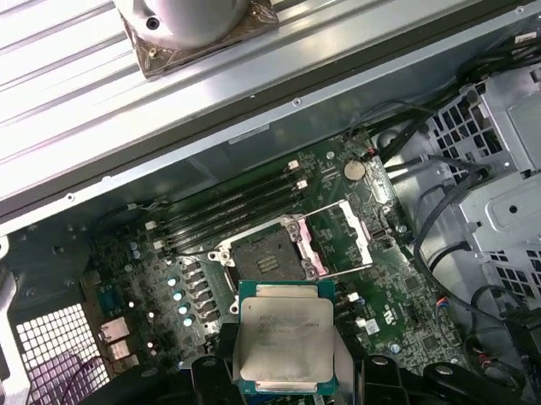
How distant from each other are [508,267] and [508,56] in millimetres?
185

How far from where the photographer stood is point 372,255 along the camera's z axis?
331mm

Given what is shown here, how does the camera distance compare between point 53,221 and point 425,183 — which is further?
point 425,183

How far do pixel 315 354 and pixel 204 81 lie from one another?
1.025 ft

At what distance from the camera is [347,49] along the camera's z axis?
0.369 m

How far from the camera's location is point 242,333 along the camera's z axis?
0.505 ft

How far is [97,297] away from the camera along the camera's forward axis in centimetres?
31.6

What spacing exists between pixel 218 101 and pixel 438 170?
24.2 cm

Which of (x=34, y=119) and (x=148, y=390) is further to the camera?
(x=34, y=119)

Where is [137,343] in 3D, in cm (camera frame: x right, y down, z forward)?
(-12.6, 13.3, 31.5)

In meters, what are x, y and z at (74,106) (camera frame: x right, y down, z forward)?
(-0.218, -0.107, 0.373)

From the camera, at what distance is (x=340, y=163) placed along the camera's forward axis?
0.339 meters

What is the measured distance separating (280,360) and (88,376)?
19.7 centimetres

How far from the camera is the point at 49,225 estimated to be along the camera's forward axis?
24.0 cm

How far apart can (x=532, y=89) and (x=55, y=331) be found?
40.6cm

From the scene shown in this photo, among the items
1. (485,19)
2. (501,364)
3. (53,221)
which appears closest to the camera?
(485,19)

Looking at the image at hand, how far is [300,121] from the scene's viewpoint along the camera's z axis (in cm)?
25.3

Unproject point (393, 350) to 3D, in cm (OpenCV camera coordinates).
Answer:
(11.6, 14.0, 31.7)

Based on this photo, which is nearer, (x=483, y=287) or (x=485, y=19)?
(x=485, y=19)

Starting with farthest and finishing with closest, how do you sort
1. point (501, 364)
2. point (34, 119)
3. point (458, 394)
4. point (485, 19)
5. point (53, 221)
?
point (34, 119) → point (501, 364) → point (53, 221) → point (485, 19) → point (458, 394)

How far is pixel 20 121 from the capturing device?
14.57 inches

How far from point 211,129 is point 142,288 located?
20.8 cm

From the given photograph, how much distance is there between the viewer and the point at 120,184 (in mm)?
189
